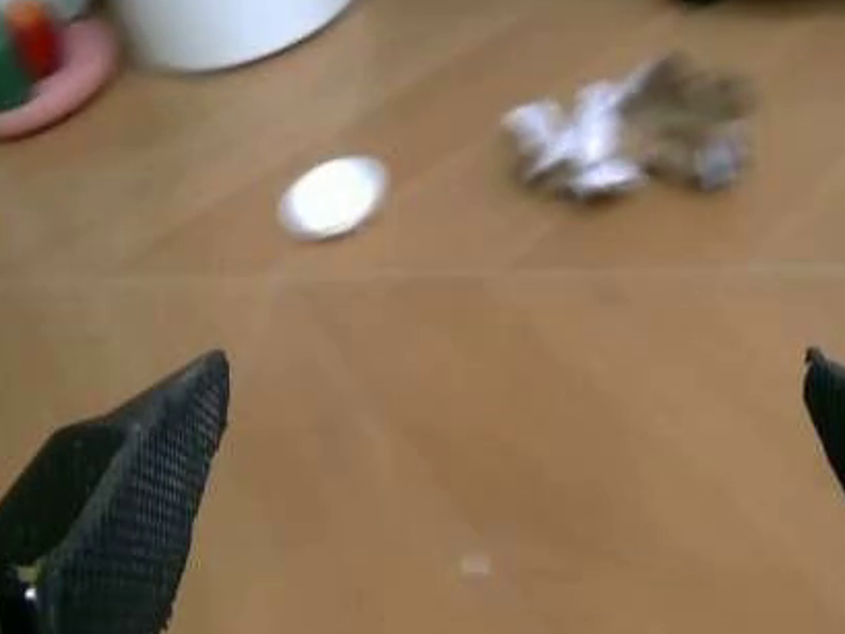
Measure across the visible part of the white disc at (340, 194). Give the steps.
Real span: about 11.1 cm
Edges: (281, 224), (384, 173)
Span in the image = sqrt((384 - 281)^2 + (224 - 173)^2) = 115 px
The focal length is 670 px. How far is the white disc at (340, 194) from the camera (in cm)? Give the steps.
Distance = focal length * real span / span in the image = 670 * 11.1 / 115 = 64.7 cm
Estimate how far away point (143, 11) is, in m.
0.88
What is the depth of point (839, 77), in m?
0.67
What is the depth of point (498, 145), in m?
0.69
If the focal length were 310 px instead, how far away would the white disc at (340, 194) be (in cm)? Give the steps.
Distance = focal length * real span / span in the image = 310 * 11.1 / 115 = 29.9 cm
